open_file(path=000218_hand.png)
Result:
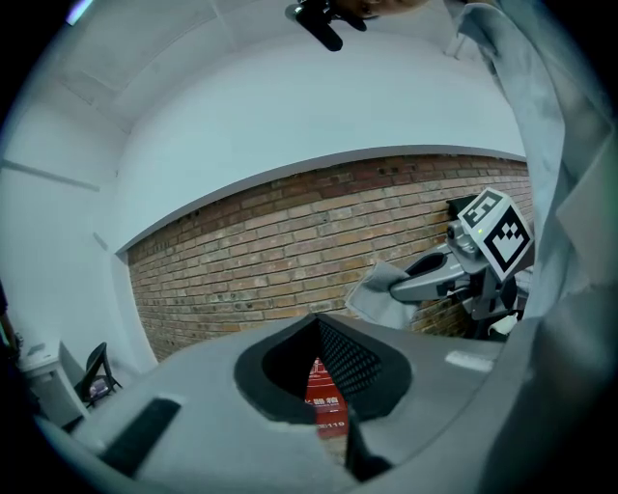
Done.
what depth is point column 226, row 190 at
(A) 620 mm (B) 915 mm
(A) 620 mm
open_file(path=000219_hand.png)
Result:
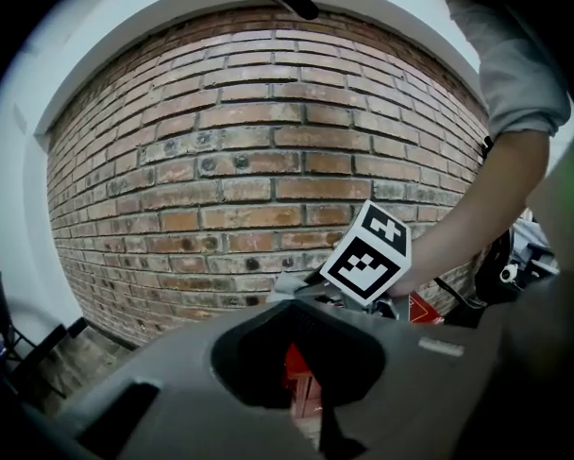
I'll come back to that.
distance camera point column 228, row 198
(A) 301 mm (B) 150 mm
(A) 301 mm
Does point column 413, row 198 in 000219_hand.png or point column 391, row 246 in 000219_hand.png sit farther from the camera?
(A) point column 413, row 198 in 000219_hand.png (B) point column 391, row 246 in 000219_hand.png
(A) point column 413, row 198 in 000219_hand.png
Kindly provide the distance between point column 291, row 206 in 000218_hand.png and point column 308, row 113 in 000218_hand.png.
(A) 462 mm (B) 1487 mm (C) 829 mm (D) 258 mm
(A) 462 mm
